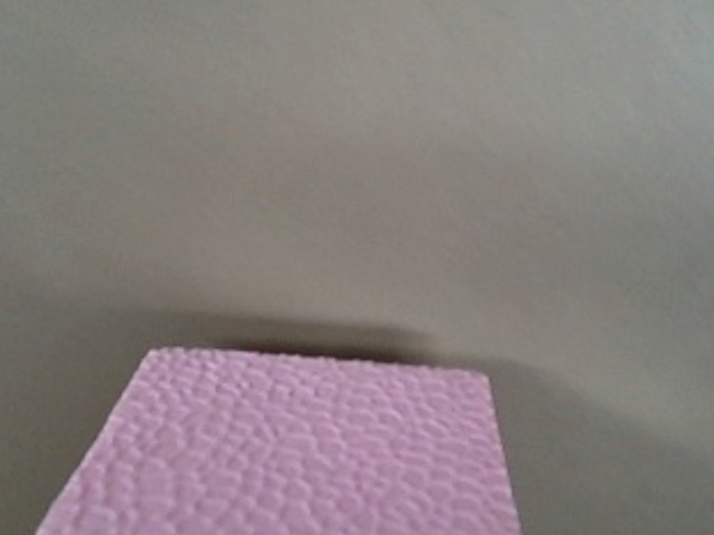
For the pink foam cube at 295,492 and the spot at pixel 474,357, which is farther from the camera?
The spot at pixel 474,357 is the more distant one.
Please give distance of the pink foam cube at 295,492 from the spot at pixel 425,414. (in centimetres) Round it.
approx 3 cm
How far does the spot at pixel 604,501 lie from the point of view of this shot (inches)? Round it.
Looks like 7 in.
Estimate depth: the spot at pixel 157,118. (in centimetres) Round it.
That's 17 cm.
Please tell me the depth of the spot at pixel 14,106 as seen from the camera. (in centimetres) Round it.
I'd estimate 17 cm.
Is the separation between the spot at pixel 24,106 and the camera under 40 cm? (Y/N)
Y
